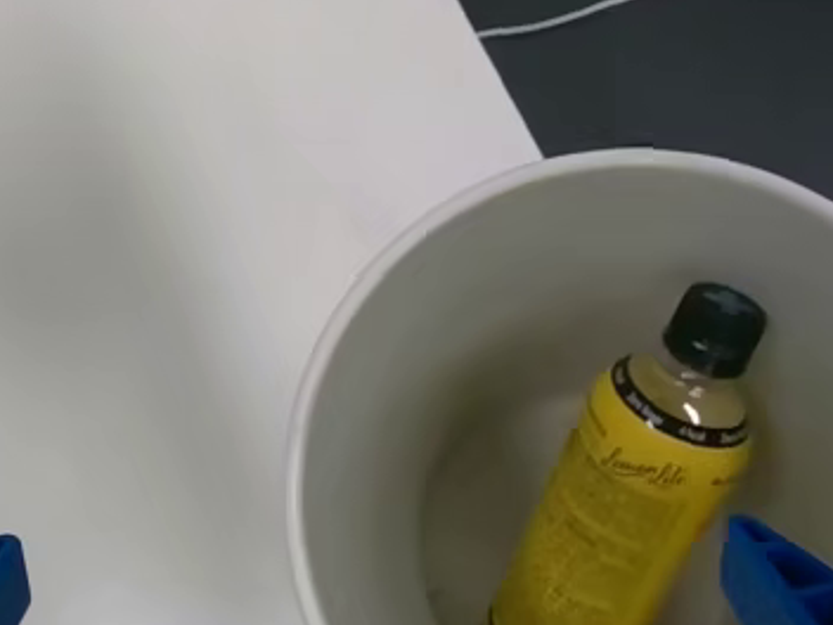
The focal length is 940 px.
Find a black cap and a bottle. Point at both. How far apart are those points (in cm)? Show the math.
Black cap: pixel (708, 327), depth: about 32.8 cm
Bottle: pixel (649, 458), depth: about 33.5 cm
Difference in the image plane: about 5.1 cm
Depth difference = 33.5 - 32.8 = 0.7 cm
Total distance = sqrt(difference in the image plane^2 + depth difference^2) = sqrt(5.1^2 + 0.7^2) = 5.1 cm
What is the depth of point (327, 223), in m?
0.552
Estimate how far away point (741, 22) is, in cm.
140.0
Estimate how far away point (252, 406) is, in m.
0.519
